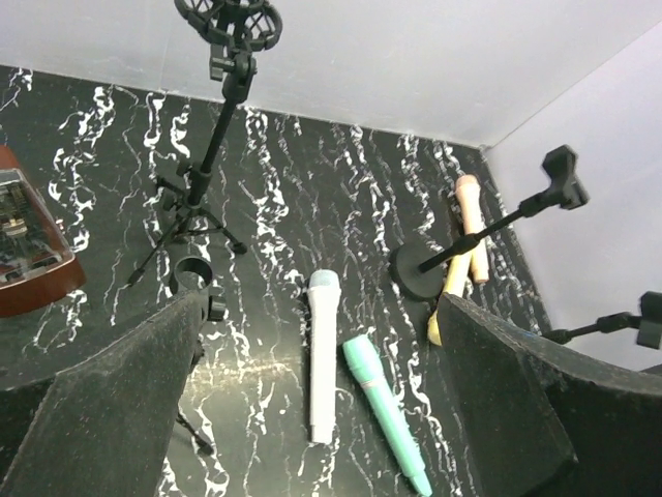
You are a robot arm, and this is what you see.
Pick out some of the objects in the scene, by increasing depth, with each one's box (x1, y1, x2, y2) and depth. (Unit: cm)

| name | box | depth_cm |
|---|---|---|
| black microphone stand | [169, 257, 227, 456] | 27.2 |
| black microphone stand | [128, 46, 257, 286] | 31.6 |
| black tripod | [128, 0, 282, 286] | 35.5 |
| black tripod | [176, 340, 214, 456] | 46.9 |
| black microphone stand | [542, 292, 662, 349] | 52.4 |
| teal microphone | [342, 334, 432, 497] | 56.8 |
| white microphone | [307, 269, 341, 444] | 58.2 |
| black microphone stand | [390, 145, 589, 301] | 71.7 |
| peach microphone | [456, 175, 489, 284] | 85.0 |

